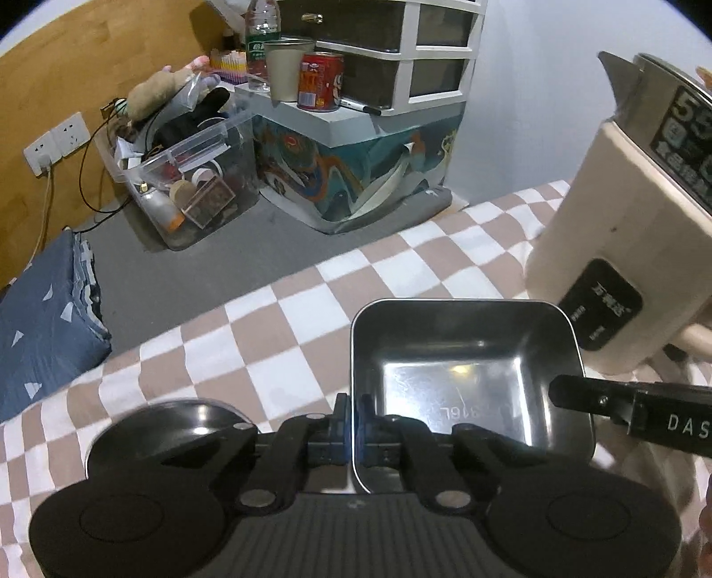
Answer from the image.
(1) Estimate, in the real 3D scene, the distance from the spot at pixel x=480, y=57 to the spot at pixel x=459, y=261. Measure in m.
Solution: 0.458
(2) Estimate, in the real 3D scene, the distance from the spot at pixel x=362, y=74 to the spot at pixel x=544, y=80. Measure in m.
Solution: 0.290
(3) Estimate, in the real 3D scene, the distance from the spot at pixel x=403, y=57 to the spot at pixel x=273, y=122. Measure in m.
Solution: 0.245
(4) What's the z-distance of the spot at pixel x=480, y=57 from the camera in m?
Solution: 0.403
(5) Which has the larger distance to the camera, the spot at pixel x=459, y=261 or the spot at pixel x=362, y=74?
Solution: spot at pixel x=362, y=74
